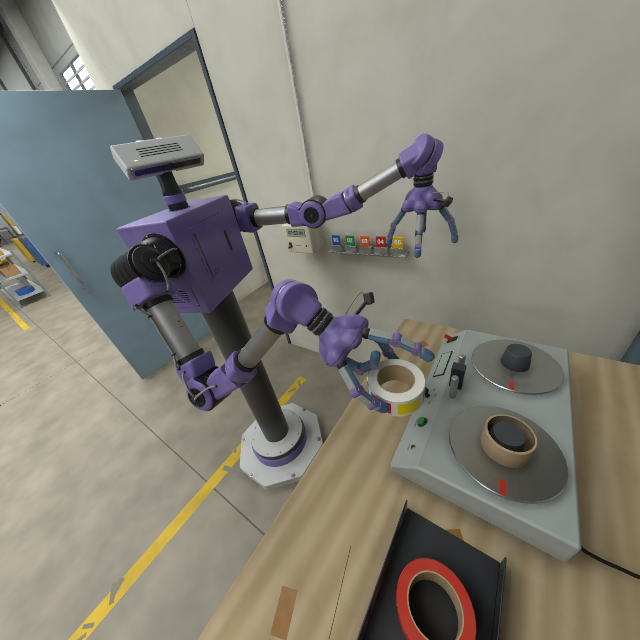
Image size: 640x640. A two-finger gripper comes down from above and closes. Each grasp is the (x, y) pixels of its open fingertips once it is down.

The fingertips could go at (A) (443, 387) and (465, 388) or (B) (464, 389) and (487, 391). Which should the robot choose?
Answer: A

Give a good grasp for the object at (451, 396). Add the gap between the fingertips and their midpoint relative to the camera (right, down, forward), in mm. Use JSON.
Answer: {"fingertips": [[443, 385], [464, 387]], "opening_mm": 45, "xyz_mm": [324, 161, 634]}

